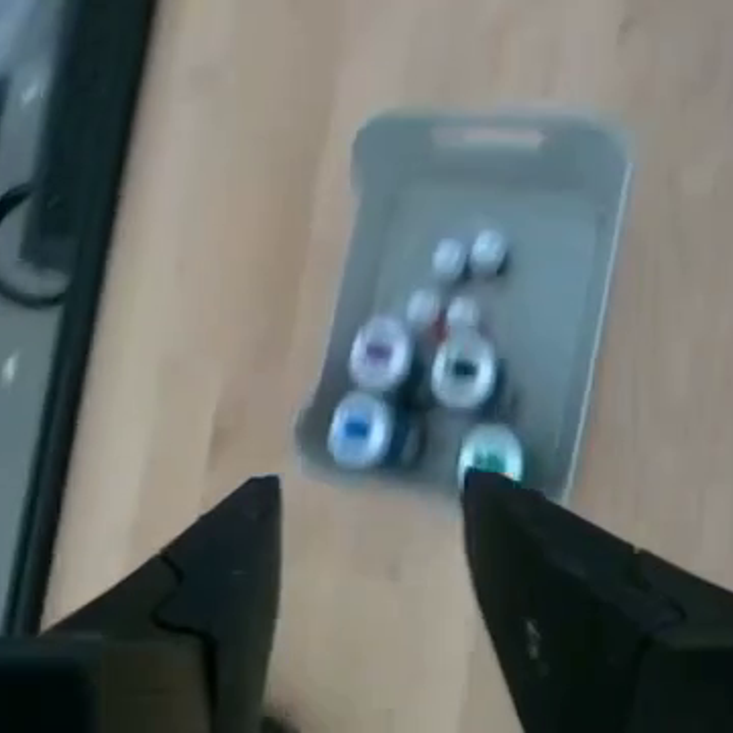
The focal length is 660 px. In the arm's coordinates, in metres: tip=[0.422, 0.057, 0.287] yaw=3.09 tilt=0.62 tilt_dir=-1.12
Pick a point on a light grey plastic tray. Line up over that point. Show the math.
Light grey plastic tray: at (520, 174)
Spot straight below the gripper: (492, 495)
Error right in the image ≈ 0.027 m
Error up in the image ≈ 0.178 m
Image right, in the arm's axes = (cos(yaw), sin(yaw)) = (cos(3.09), sin(3.09)) = (-0.999, 0.052)
Image up, in the arm's axes = (-sin(yaw), cos(yaw)) = (-0.052, -0.999)
Move = error right × image right + error up × image up = 0.027 × (-0.999, 0.052) + 0.178 × (-0.052, -0.999) = (-0.036, -0.176) m
New position = tip + move = (0.422, 0.057) + (-0.036, -0.176) = (0.386, -0.119) m
Distance to move = √((-0.036)² + (-0.176)²) = 0.180 m
Lined up before the move (within 0.02 m)? 0.180 ≥ 0.02, so no
